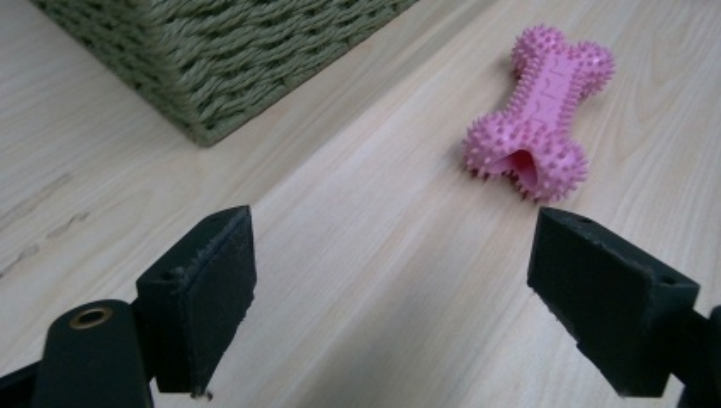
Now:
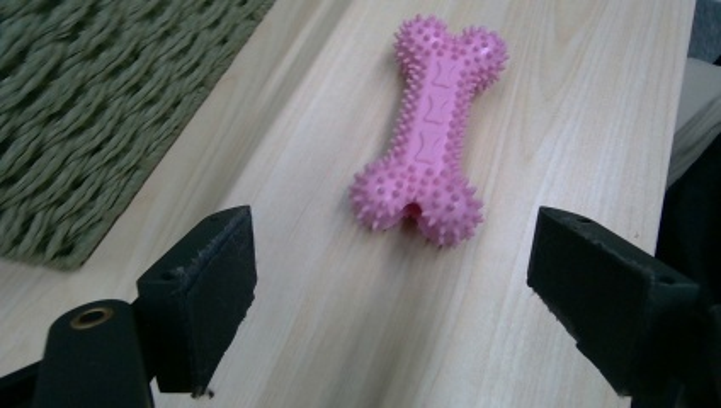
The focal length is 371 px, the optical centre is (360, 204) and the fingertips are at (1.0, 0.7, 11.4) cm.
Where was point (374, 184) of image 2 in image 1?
[494, 125]
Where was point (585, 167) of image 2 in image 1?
[676, 178]
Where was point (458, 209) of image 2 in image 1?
[567, 160]
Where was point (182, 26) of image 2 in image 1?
out of view
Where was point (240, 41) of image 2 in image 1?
[382, 21]
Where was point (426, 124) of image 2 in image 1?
[542, 96]
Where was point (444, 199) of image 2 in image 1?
[556, 148]
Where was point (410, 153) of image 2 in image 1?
[527, 112]
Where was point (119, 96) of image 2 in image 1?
[300, 12]
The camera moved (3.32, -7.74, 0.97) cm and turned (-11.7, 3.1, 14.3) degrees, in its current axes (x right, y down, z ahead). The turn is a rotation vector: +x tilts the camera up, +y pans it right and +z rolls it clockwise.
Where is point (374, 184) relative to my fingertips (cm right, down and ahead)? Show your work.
Same point in image 1: (494, 125)
Lens distortion: small
Without the rotation = (494, 125) rotated by (11.7, -3.1, -14.3) degrees = (447, 13)
Parallax in y = 13 - 184 = -171 px
Pixels from centre = 13 - 204 = -191 px
Depth = (focal length * move down - pixels from centre * move ahead) / parallax = (371 * (-7.74) - (-191) * 0.97) / (-171) = (-2871.54 - (-185.27)) / (-171) = -2686.27 / (-171) = 15.7 cm
Right of the camera = (x - centre x) * depth / focal length = (374 - 360) * 15.7 / 371 = 0.6 cm
Down from the camera = (y - centre y) * depth / focal length = (184 - 204) * 15.7 / 371 = -0.8 cm
Offset = (right, down, depth) - fingertips = (0.6, -0.8, 15.7) - (1.0, 0.7, 11.4) = (-0.4, -1.5, 4.3) cm
Between the fingers? no
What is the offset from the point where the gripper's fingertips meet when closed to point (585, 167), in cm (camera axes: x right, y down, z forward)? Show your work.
Same point in image 1: (676, 178)
Lens distortion: small
Without the rotation = (676, 178) rotated by (11.7, -3.1, -14.3) degrees = (634, 26)
Parallax in y = 26 - 167 = -141 px
Pixels from centre = 26 - 204 = -178 px
Depth = (focal length * move down - pixels from centre * move ahead) / parallax = (371 * (-7.74) - (-178) * 0.97) / (-141) = (-2871.54 - (-172.66)) / (-141) = -2698.88 / (-141) = 19.1 cm
Right of the camera = (x - centre x) * depth / focal length = (585 - 360) * 19.1 / 371 = 11.6 cm
Down from the camera = (y - centre y) * depth / focal length = (167 - 204) * 19.1 / 371 = -1.9 cm
Offset = (right, down, depth) - fingertips = (11.6, -1.9, 19.1) - (1.0, 0.7, 11.4) = (10.6, -2.6, 7.7) cm
Between the fingers? no
